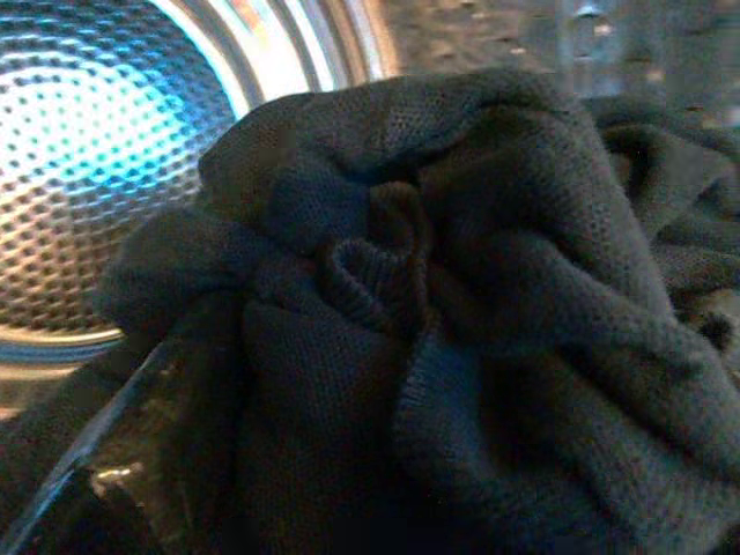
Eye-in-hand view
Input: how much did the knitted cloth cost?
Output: i can't tell its price from a photo.
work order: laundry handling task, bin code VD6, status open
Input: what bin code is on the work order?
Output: the bin code is VD6.
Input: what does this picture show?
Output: a close-up of bunched-up dark knitted fabric in front of a shiny metal surface covered in small dimples or holes.
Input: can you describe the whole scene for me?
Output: a crumpled dark knit cloth, with some ribbed edging near the middle, fills most of the view. behind it on the left is a round, shiny metal panel with a dotted pattern and a bluish glare, and more metal shows along the top right. a dark, glossy piece sticks in from the lower left.
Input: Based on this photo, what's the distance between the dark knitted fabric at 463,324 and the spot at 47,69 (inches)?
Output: around 18 inches
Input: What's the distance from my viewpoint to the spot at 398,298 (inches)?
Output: around 3 inches
